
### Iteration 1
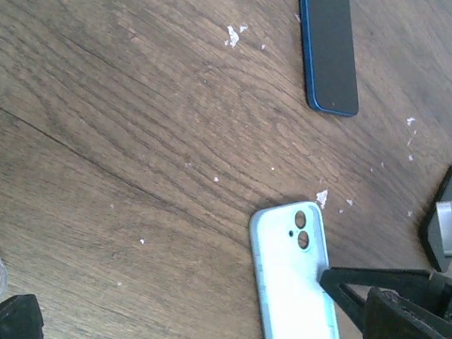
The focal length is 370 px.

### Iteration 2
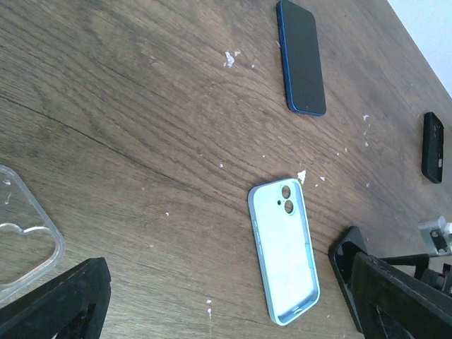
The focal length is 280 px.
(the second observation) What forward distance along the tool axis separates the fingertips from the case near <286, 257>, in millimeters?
174

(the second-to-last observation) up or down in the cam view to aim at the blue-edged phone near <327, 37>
up

